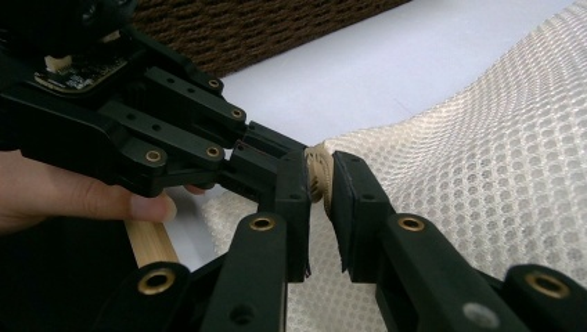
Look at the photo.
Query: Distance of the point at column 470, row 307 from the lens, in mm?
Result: The depth is 45 mm.
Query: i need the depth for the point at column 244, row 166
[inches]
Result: 5.1 in or so.
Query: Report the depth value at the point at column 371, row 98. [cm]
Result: Looks like 24.0 cm.
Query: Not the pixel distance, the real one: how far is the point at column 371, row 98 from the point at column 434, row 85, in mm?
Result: I get 52 mm.
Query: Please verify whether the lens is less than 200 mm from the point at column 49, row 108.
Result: Yes.
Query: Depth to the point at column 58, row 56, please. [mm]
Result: About 107 mm.
